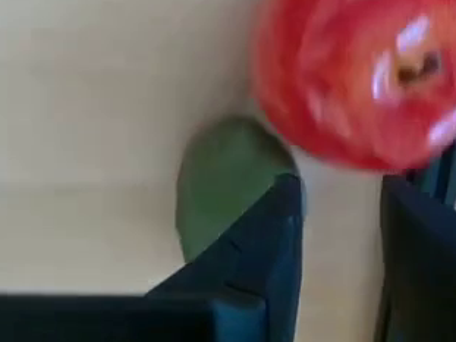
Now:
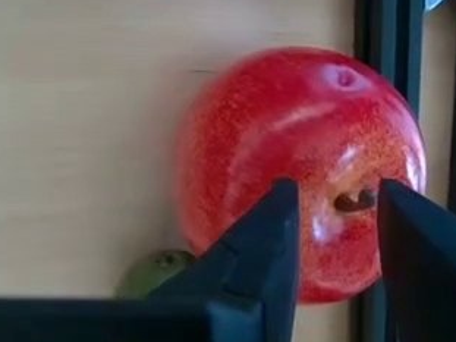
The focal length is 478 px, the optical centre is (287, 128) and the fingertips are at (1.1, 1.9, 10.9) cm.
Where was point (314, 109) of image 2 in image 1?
out of view
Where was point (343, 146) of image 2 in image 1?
[415, 18]
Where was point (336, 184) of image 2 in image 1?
[402, 54]
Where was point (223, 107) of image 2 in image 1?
out of view
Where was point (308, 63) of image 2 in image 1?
out of view
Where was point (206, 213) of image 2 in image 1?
[279, 76]
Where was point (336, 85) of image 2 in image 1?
out of view
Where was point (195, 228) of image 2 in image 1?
[268, 90]
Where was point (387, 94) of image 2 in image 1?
out of view
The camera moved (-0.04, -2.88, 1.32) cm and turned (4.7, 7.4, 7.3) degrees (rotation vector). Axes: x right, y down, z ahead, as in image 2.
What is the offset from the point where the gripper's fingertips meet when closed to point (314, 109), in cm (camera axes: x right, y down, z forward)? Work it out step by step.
In image 1: out of view, so can't triangulate
Depth ≈ 12.9 cm
Right of the camera = (x - centre x) × depth / focal length = (314 - 287) × 12.9 / 478 = 0.7 cm
Down from the camera = (y - centre y) × depth / focal length = (109 - 128) × 12.9 / 478 = -0.5 cm
From the fingertips = (right, down, depth) - fingertips = (0.7, -0.5, 12.9) - (1.1, 1.9, 10.9) = (-0.4, -2.4, 2.0) cm
Between the fingers? no
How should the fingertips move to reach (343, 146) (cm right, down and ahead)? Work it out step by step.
In image 1: (415, 18)
Lens distortion: small
With the camera's turn undone = (415, 18) rotated by (-4.7, -7.4, -7.3) degrees = (337, 50)
Parallax in y = 50 - 146 = -96 px
Pixels from centre = 50 - 128 = -78 px
Depth = (focal length × move down - pixels from centre × move ahead) / parallax = (478 × (-2.88) - (-78) × 1.32) / (-96) = (-1376.64 - (-102.96)) / (-96) = -1273.68 / (-96) = 13.3 cm
Right of the camera = (x - centre x) × depth / focal length = (343 - 287) × 13.3 / 478 = 1.6 cm
Down from the camera = (y - centre y) × depth / focal length = (146 - 128) × 13.3 / 478 = 0.5 cm
From the fingertips = (right, down, depth) - fingertips = (1.6, 0.5, 13.3) - (1.1, 1.9, 10.9) = (0.5, -1.4, 2.4) cm
Between the fingers? no
